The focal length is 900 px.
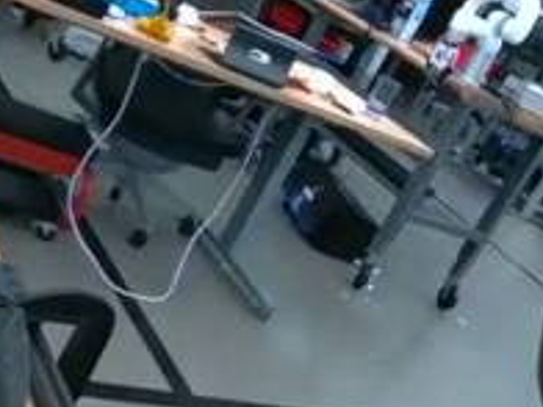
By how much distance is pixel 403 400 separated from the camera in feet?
9.813

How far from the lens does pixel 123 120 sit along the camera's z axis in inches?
109.38

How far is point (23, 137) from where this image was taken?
2.550m

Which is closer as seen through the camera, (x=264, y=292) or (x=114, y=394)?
(x=114, y=394)

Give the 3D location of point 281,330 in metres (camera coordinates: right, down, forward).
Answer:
(0.025, 0.424, 3.012)

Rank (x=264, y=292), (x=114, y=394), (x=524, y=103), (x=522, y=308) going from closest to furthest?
(x=114, y=394)
(x=264, y=292)
(x=524, y=103)
(x=522, y=308)

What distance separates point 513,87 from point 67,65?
2.073m

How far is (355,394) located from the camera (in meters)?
2.860

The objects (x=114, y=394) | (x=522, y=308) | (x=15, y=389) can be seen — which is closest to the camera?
(x=15, y=389)

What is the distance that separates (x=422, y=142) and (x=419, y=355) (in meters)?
0.802

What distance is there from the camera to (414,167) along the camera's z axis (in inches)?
137.91

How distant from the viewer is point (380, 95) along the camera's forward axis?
3.711 meters

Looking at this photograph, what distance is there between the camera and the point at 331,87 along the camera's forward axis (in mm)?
3107

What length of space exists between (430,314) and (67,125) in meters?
1.882

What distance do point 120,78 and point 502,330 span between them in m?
2.241

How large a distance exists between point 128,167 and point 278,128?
25.72 inches

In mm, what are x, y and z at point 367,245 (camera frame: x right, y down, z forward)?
(394, 175, 3844)

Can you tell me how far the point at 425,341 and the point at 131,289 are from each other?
1.339 m

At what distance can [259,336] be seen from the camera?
2.886m

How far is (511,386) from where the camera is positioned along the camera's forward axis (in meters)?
3.581

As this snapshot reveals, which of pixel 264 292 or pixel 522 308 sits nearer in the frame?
pixel 264 292

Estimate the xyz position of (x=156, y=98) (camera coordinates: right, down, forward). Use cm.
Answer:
(-37.0, -33.5, 283.0)

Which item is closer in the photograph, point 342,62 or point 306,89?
point 306,89
